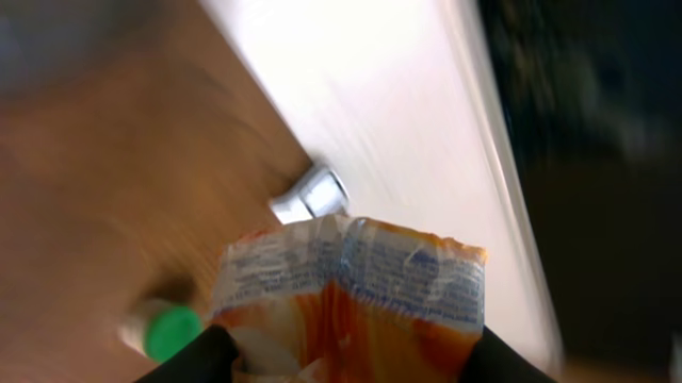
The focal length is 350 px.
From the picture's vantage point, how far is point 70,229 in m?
0.405

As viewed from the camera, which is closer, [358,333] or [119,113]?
[358,333]

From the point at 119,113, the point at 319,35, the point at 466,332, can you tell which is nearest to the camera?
the point at 466,332

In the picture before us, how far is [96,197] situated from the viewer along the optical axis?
1.399ft

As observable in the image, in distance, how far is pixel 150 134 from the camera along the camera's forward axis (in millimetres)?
481

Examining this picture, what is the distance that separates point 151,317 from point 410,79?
486 mm

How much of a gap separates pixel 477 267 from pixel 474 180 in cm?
54.7

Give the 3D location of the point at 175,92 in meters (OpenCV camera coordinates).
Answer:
(-0.251, -0.149, 0.511)

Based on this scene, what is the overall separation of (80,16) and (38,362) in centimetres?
40.7

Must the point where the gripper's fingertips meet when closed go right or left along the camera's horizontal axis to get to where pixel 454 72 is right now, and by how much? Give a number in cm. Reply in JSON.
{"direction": "right", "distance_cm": 15.4}

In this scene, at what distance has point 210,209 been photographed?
1.801 ft

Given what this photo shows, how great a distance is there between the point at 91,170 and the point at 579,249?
0.992 metres

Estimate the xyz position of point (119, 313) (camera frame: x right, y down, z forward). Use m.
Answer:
(-0.289, 0.157, 0.442)

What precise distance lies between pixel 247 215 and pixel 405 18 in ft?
1.305

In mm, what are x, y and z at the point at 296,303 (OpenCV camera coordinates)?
(-10, 23, 72)

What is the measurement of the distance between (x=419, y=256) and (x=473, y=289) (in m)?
0.013

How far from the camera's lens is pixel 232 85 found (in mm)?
591

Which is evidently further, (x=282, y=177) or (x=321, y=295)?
(x=282, y=177)

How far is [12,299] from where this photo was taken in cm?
36.3

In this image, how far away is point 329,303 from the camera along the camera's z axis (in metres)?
0.073

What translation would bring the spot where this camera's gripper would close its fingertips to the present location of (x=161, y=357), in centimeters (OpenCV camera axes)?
(-22.2, 16.9, 32.3)

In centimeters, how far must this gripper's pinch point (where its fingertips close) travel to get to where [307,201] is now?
54.0

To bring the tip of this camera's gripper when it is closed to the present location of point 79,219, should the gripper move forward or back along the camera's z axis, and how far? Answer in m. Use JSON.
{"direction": "forward", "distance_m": 0.317}

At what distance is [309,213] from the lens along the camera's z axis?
635 mm

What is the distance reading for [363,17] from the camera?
0.474 meters

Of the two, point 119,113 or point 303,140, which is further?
point 303,140

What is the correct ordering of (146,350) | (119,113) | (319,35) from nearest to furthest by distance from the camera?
1. (146,350)
2. (119,113)
3. (319,35)
